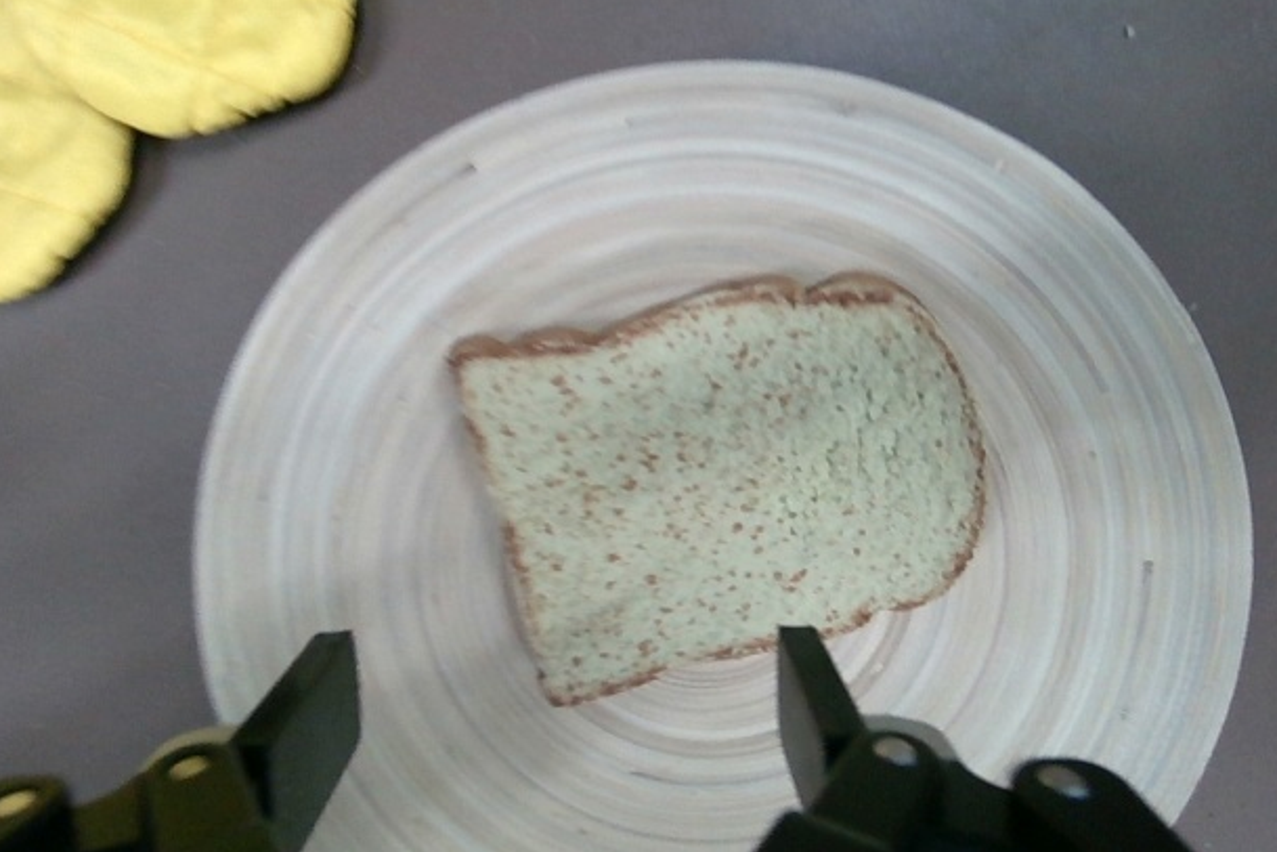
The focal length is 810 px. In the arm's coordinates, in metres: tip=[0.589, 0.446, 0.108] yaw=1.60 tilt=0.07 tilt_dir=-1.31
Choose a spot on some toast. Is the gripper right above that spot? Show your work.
Toast: pixel (732, 481)
Going straight down, the gripper lands at: (600, 525)
Offset right in the image ~ 0.039 m
Offset up in the image ~ 0.013 m
Image right, in the arm's axes = (cos(yaw), sin(yaw)) = (cos(1.60), sin(1.60)) = (-0.029, 1.000)
Image up, in the arm's axes = (-sin(yaw), cos(yaw)) = (-1.000, -0.029)
Move = offset right * image right + offset up * image up = 0.039 * (-0.029, 1.000) + 0.013 * (-1.000, -0.029) = (-0.014, 0.039) m
Goal = tip + move = (0.589, 0.446) + (-0.014, 0.039) = (0.575, 0.485) m
Distance to move = sqrt((-0.014)**2 + 0.039**2) = 0.041 m
Lined up (within 0.02 m)? 0.041 >= 0.02, so no
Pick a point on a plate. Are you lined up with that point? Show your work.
Plate: pixel (368, 481)
Going straight down, the gripper lands at: (600, 525)
Offset right in the image ~ -0.069 m
Offset up in the image ~ 0.013 m
Image right, in the arm's axes = (cos(yaw), sin(yaw)) = (cos(1.60), sin(1.60)) = (-0.029, 1.000)
Image up, in the arm's axes = (-sin(yaw), cos(yaw)) = (-1.000, -0.029)
Move = offset right * image right + offset up * image up = -0.069 * (-0.029, 1.000) + 0.013 * (-1.000, -0.029) = (-0.011, -0.069) m
Goal = tip + move = (0.589, 0.446) + (-0.011, -0.069) = (0.578, 0.377) m
Distance to move = sqrt((-0.011)**2 + (-0.069)**2) = 0.070 m
Lined up (within 0.02 m)? 0.070 >= 0.02, so no
